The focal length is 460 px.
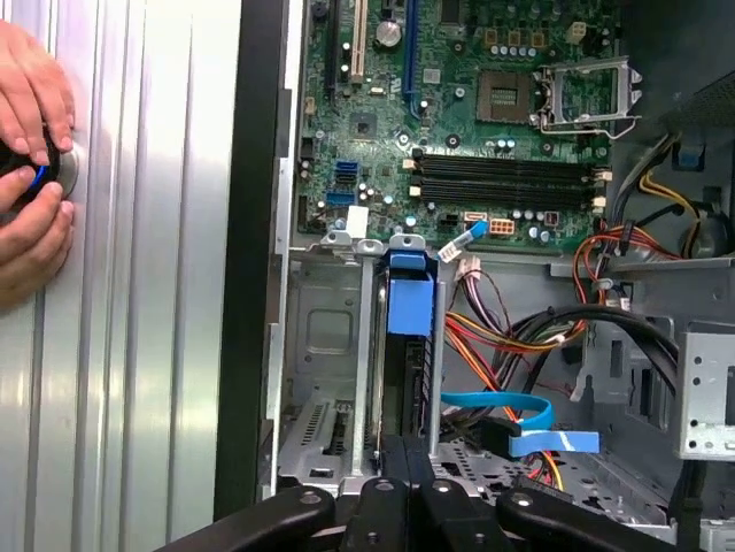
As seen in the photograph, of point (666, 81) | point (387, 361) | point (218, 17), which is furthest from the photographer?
point (218, 17)

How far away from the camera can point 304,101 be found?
0.356m

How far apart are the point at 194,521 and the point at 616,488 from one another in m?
0.327

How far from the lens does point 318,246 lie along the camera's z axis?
22.6 cm

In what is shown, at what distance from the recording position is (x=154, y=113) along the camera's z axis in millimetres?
377

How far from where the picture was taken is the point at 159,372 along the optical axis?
380mm

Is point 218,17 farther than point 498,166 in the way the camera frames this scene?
Yes

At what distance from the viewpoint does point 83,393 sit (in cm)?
37.9

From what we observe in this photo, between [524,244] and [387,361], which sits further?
[524,244]

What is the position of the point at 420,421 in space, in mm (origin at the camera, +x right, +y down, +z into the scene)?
(27, 70, 227)

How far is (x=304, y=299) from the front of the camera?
14.73 inches

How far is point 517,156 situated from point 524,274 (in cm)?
9.4

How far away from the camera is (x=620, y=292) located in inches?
12.74

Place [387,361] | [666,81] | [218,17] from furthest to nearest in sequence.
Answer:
[218,17], [666,81], [387,361]

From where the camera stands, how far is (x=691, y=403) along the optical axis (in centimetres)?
21.4

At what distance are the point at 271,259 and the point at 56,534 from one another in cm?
35.6

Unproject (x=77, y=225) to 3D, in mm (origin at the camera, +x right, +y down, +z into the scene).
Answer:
(-243, -47, 377)

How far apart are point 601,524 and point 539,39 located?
36.1 cm

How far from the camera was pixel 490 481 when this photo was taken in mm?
269

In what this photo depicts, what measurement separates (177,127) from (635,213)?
386mm

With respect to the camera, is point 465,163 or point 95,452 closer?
point 465,163

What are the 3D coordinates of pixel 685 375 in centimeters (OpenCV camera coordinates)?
(15.1, 4.4, 21.4)

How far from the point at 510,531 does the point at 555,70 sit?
1.153 feet
